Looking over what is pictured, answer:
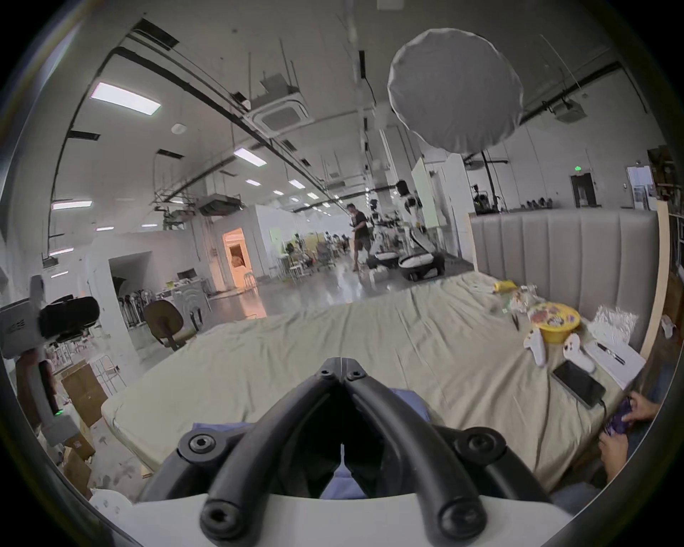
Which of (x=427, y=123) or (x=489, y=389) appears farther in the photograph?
(x=427, y=123)

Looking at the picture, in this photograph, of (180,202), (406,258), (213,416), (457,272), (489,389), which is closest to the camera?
(489,389)

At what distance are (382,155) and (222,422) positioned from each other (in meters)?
8.26

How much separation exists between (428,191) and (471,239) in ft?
9.97

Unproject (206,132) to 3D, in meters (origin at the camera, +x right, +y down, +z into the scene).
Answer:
(-4.098, -4.263, 4.188)

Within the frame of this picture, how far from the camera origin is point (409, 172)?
5558 millimetres

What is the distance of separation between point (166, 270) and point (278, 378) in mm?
7699

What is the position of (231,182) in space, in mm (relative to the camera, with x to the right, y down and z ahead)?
(-4458, -3637, 6796)

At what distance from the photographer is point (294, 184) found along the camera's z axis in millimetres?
7594

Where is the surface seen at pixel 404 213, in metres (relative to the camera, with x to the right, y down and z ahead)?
(0.939, -0.910, 2.902)

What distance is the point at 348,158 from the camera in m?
7.65

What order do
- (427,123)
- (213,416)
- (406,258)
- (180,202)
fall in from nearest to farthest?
(213,416) < (427,123) < (406,258) < (180,202)

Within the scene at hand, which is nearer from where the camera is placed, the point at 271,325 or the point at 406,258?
the point at 271,325

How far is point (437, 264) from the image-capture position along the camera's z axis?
2.83 meters

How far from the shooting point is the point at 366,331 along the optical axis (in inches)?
32.28

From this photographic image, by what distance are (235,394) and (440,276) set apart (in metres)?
2.98

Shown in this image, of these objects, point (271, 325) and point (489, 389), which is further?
point (271, 325)

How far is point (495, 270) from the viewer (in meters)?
0.90

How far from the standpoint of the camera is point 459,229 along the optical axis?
3104mm

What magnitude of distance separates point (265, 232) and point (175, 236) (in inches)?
148.97

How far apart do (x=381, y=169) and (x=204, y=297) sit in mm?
7324

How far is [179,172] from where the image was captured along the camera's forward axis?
541.8cm

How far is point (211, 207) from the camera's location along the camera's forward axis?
238.38 inches
